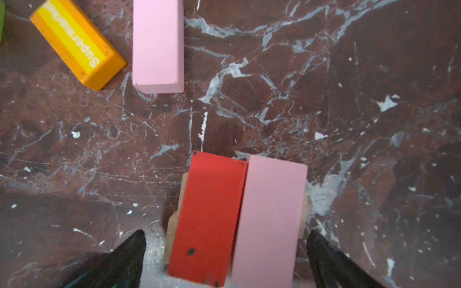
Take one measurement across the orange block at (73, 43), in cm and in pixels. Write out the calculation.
Physical size ≈ 3.0 cm
Edges: (59, 56), (95, 26)
Apparent size = sqrt((95 - 59)^2 + (56 - 26)^2) = 47 px
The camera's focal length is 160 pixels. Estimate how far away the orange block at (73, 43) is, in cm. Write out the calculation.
Depth = focal length * physical size / apparent size = 160 * 3.0 / 47 = 10.2 cm
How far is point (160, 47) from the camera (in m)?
0.10
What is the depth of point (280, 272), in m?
0.08
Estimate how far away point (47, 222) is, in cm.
11.5
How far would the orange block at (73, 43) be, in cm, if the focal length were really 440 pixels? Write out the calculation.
Depth = focal length * physical size / apparent size = 440 * 3.0 / 47 = 28.1 cm
